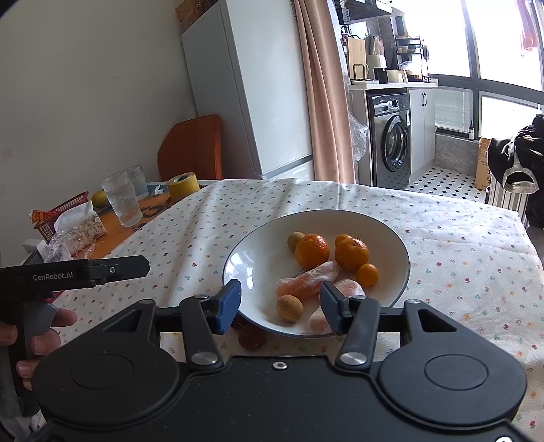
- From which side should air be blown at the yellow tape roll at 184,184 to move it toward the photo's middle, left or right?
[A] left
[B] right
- A
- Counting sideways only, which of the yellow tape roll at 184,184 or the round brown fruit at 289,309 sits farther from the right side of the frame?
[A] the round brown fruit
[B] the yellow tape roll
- B
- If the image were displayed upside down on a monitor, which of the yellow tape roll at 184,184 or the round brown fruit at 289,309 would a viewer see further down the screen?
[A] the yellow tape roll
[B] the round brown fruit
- A
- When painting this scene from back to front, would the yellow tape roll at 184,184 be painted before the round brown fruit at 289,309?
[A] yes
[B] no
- A
